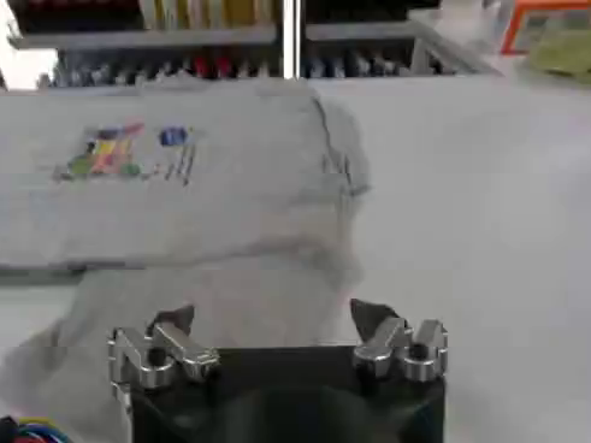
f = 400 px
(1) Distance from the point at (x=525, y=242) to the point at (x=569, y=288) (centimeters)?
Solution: 4.2cm.
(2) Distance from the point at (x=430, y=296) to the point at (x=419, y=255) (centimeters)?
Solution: 3.6cm.
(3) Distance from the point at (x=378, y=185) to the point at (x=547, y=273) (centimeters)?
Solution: 13.5cm.
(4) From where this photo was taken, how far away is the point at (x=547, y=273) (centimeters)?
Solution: 27.6cm.
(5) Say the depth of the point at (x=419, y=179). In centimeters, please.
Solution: 35.2cm.
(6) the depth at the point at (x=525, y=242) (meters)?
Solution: 0.298m.
